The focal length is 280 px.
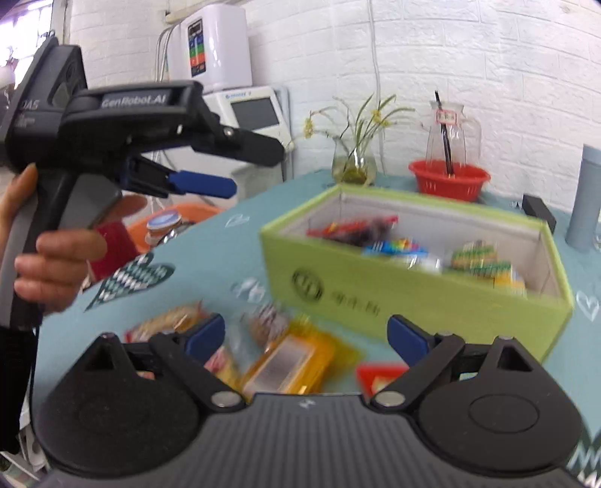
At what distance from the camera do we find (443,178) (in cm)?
48.2

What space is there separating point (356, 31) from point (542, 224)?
0.66 metres

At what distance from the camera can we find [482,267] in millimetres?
221

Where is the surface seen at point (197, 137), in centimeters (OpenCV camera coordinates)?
(-5.6, -5.5, 12.4)

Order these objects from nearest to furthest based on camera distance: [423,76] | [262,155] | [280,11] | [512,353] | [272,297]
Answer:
[512,353] < [262,155] < [272,297] < [423,76] < [280,11]

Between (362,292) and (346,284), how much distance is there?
0.02 meters

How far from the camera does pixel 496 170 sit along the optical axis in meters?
0.55

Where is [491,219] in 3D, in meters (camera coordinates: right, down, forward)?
(0.211, -0.033, 0.276)

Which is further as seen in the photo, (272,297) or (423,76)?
(423,76)

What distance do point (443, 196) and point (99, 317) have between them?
0.63m

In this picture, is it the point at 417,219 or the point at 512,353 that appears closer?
the point at 512,353

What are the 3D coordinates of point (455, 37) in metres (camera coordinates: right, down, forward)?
(0.342, -0.494, 0.447)

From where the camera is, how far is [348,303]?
245mm

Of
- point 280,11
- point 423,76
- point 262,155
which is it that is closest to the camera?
point 262,155

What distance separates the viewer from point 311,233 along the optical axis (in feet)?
1.10

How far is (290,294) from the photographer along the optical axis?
0.941ft

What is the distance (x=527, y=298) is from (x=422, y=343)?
0.379 ft

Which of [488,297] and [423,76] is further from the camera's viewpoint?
[423,76]

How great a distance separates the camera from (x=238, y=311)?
303 mm

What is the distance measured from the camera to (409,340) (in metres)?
0.10

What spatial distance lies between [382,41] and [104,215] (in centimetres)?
72.3

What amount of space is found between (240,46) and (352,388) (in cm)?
85.9

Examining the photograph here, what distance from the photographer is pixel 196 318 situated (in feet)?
0.85
